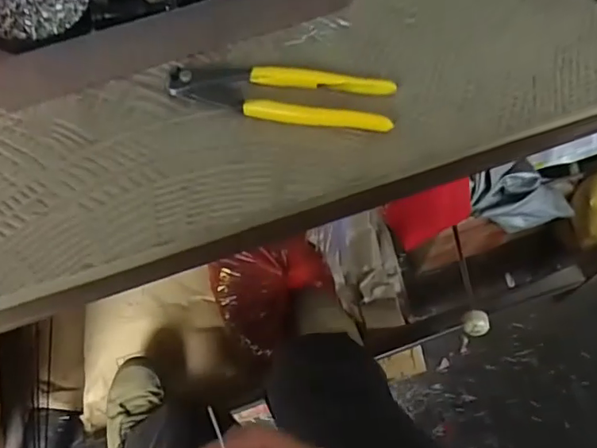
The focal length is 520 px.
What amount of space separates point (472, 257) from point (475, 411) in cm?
34.2

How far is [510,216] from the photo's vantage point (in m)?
1.010

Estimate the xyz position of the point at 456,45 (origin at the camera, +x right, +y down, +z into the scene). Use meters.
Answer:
(0.126, -0.142, 0.419)

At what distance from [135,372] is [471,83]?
2.337 ft

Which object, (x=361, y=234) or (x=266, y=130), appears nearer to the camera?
(x=266, y=130)

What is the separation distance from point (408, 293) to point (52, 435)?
809 mm

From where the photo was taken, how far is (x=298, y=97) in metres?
0.389

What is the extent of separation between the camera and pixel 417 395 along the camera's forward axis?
1062 millimetres

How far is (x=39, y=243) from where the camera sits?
0.327m

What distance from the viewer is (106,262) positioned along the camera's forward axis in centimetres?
32.3

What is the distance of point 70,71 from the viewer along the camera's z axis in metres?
0.402

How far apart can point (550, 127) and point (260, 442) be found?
29.9 cm

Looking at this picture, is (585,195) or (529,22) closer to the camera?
(529,22)

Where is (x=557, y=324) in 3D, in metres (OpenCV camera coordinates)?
(0.557, 0.216, 1.132)

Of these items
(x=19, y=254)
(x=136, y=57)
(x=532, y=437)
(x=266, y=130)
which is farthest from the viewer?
(x=532, y=437)

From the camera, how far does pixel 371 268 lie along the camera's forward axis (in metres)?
1.163

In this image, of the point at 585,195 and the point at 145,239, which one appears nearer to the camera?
the point at 145,239

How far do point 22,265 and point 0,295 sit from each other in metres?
0.021

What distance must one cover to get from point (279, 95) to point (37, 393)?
891 mm

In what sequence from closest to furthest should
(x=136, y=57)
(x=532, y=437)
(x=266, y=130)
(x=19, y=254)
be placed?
(x=19, y=254), (x=266, y=130), (x=136, y=57), (x=532, y=437)

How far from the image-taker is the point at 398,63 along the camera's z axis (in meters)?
0.407

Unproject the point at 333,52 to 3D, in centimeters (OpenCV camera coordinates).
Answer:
(2.8, -13.6, 41.5)

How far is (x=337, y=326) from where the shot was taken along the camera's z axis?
89.3 centimetres
